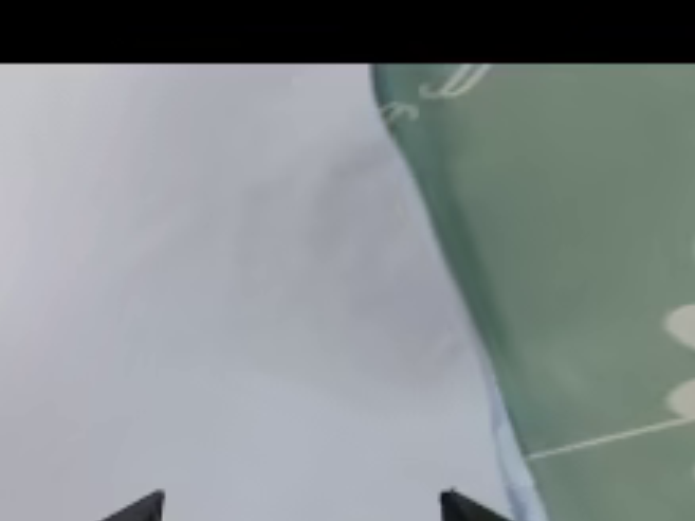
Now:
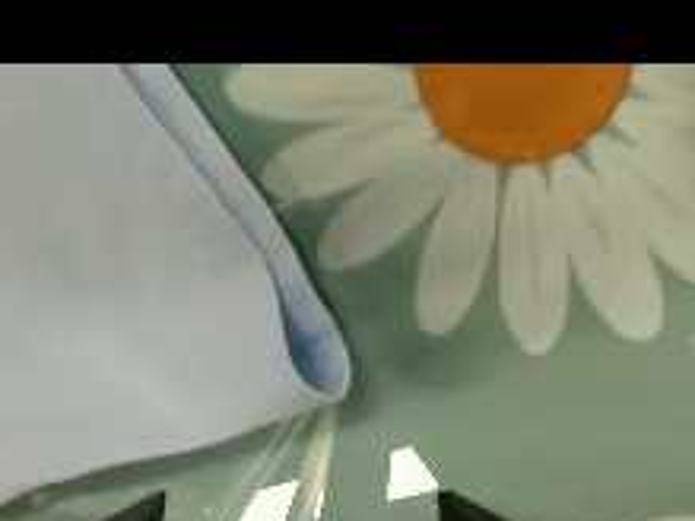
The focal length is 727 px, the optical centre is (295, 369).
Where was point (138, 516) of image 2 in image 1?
on the gripper
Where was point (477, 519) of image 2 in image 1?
on the gripper
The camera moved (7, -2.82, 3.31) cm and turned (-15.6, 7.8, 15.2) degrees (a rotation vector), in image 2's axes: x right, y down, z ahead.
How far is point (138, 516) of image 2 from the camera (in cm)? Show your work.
Same point in image 1: it moves with the camera, so can't triangulate
Depth by eye ≈ 17.5 cm
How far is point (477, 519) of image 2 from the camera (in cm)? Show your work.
Same point in image 1: it moves with the camera, so can't triangulate
Depth by eye ≈ 17.3 cm
